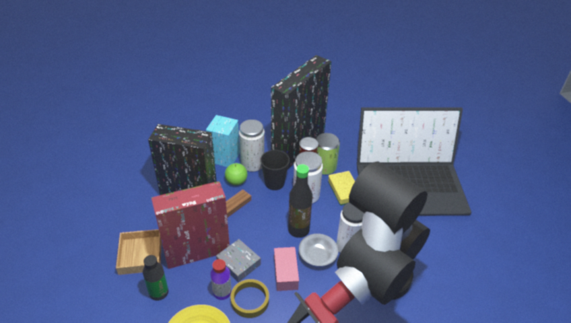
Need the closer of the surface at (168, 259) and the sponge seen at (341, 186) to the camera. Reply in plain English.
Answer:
Comparing how far the surface at (168, 259) and the sponge seen at (341, 186) are from the camera, the nearer is the surface at (168, 259).
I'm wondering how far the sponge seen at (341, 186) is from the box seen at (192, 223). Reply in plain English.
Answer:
Straight-line distance, the box seen at (192, 223) to the sponge seen at (341, 186): 0.47 m.
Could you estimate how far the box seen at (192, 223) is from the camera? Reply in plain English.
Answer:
The estimated depth of the box seen at (192, 223) from the camera is 1.20 m.
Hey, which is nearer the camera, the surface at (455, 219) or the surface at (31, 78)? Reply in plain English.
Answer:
The nearer to the camera, of the surface at (455, 219) and the surface at (31, 78), is the surface at (455, 219).
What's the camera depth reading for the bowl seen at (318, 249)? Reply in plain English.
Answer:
The camera sees the bowl seen at (318, 249) at a depth of 1.33 m.
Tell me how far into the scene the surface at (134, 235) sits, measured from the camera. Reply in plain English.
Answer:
The image puts the surface at (134, 235) at a depth of 1.33 m.
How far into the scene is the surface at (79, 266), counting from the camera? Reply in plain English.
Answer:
Relative to the camera, the surface at (79, 266) sits at a depth of 1.28 m.
